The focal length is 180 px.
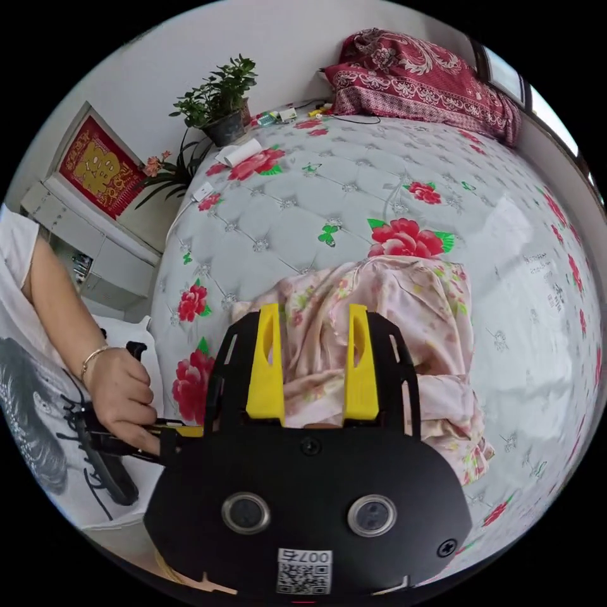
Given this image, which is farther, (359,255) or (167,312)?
(167,312)

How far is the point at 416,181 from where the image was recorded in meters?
0.281

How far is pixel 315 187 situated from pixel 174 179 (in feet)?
3.680

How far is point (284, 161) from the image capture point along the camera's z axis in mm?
393

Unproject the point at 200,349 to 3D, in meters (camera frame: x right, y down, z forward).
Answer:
(-0.176, 0.067, 0.266)

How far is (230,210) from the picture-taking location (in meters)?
0.366

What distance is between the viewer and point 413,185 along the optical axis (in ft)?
0.916

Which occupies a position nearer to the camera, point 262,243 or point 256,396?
point 256,396

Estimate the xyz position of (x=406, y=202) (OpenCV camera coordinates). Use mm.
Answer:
(196, -204, 268)

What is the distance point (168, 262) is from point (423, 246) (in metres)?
0.549

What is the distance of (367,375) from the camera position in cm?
7.0

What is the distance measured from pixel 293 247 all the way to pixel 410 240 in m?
0.195

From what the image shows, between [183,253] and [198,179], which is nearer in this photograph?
[183,253]

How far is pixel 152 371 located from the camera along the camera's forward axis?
0.276 meters

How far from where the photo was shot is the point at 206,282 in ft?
1.011

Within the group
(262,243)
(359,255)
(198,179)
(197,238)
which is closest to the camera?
(359,255)

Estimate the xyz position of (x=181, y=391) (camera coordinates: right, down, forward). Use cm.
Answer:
(-21.6, 14.4, 24.8)

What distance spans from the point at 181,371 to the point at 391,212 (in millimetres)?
471

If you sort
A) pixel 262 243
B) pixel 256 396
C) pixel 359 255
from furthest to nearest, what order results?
pixel 262 243, pixel 359 255, pixel 256 396

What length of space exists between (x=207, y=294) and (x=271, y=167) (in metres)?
0.389

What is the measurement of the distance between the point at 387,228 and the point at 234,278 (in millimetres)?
278

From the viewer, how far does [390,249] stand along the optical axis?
0.813 feet

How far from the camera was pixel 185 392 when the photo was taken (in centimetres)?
24.6
